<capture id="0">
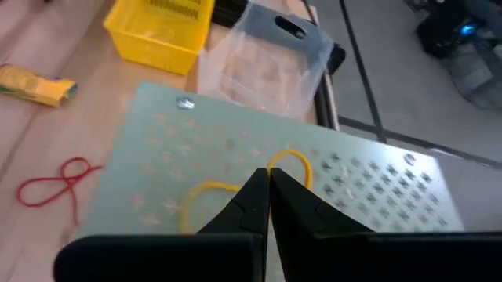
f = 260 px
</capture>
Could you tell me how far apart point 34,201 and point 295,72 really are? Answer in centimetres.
39.0 centimeters.

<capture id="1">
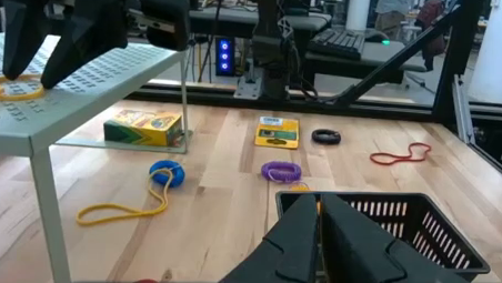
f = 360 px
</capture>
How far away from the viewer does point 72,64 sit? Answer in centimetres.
28.9 centimeters.

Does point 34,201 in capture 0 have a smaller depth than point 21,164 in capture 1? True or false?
True.

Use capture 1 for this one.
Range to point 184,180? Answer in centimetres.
47.6 centimeters.

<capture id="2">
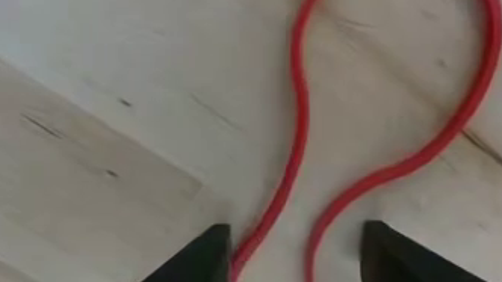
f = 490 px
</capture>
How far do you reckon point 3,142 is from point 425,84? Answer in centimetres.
8.4 centimeters.

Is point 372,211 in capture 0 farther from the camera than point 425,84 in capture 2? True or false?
True.

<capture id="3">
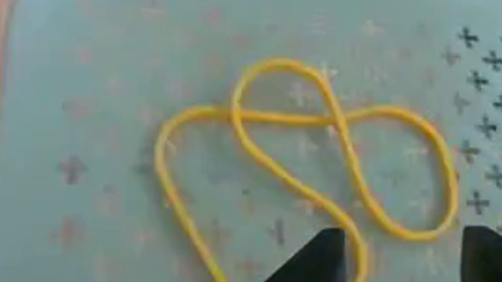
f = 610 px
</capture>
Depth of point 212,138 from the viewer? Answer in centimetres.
15.9 centimeters.

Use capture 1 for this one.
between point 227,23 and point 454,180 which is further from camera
Point 227,23.

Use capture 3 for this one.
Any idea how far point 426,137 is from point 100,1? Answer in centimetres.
9.5 centimeters.

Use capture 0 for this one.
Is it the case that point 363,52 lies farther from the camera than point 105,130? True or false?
True.

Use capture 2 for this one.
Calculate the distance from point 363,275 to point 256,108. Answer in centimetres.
4.4 centimeters.

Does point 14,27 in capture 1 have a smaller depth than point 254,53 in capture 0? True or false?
True.

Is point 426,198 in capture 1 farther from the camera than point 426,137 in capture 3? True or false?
True.

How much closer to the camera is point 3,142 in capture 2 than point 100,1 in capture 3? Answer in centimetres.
7.1 centimeters.

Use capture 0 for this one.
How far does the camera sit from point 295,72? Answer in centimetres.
44.5 centimeters.

